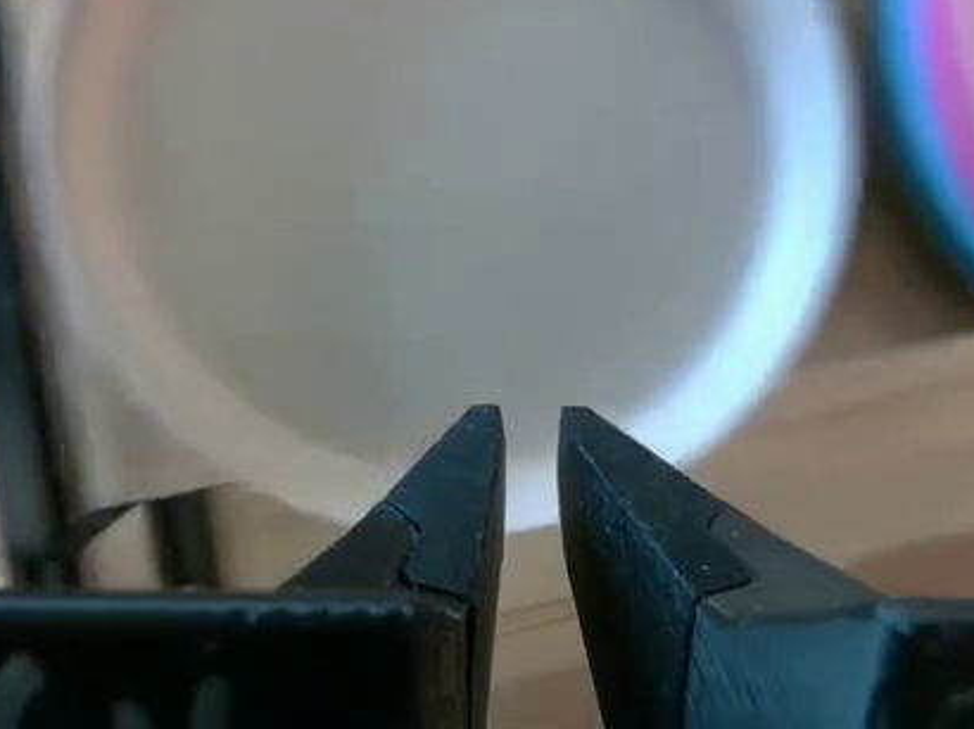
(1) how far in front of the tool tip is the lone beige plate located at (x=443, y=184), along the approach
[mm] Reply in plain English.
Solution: 97 mm from the fingertips.
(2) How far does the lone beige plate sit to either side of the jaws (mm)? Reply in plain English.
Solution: Around 17 mm left.
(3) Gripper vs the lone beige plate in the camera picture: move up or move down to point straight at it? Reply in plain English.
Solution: Move the hand up.
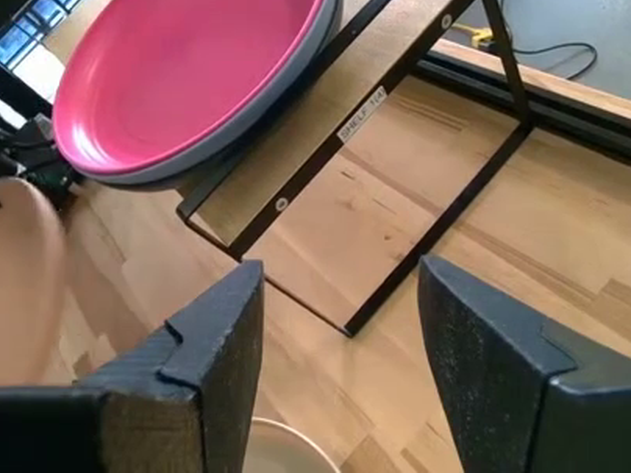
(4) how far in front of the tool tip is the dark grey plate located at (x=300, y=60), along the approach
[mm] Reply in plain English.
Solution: 150 mm from the fingertips.
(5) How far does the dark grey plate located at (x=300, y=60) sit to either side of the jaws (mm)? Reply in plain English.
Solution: Around 8 mm left.
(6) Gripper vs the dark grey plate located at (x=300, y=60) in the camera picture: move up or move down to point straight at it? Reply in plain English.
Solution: Move the hand up.
